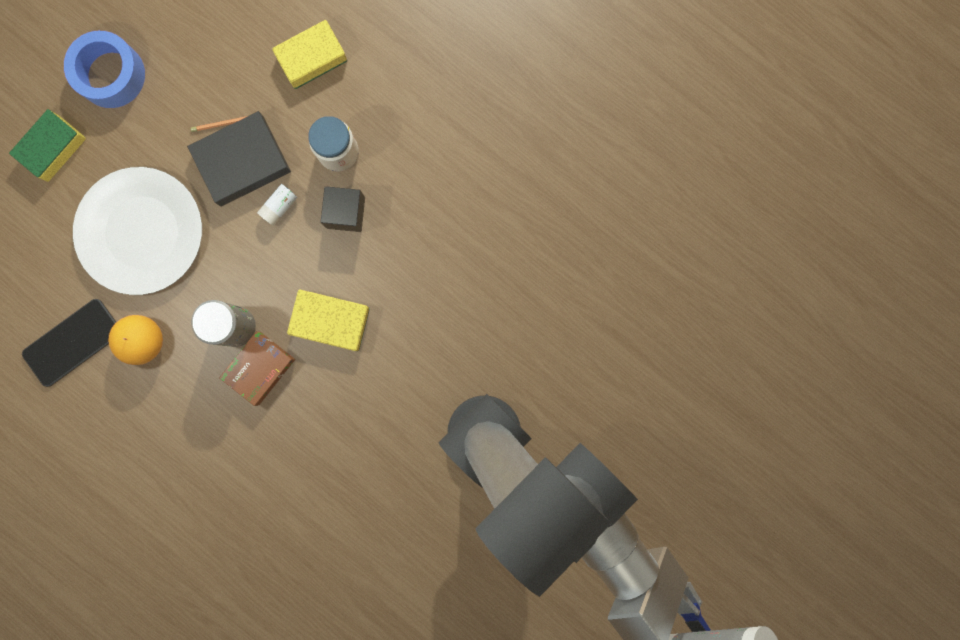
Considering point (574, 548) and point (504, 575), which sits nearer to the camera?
point (574, 548)

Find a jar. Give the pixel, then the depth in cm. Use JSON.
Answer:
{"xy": [333, 143], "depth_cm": 129.9}

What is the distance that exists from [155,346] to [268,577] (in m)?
0.405

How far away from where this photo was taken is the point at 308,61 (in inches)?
53.80

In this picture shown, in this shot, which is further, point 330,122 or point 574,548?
point 330,122

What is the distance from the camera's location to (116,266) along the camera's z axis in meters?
1.374

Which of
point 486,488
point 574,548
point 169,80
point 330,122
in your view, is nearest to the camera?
point 574,548

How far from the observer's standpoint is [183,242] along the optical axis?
1.375 m

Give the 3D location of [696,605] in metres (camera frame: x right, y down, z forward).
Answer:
(0.261, 0.344, 1.025)

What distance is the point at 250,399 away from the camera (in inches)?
52.66

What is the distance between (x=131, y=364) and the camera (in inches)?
52.31

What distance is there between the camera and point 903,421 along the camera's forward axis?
1369 millimetres

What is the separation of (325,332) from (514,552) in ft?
2.172

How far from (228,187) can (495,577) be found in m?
0.751

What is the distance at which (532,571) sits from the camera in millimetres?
774

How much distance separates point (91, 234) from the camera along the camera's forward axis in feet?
4.504

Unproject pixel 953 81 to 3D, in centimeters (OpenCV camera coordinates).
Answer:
(78.1, -39.3, 140.4)

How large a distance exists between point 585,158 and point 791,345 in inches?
17.75
